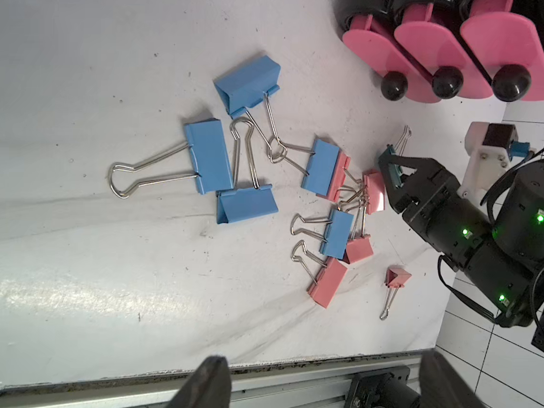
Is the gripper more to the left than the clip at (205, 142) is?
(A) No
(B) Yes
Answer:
A
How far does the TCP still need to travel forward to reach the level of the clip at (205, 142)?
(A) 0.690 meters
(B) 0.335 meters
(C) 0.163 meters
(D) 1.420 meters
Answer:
C
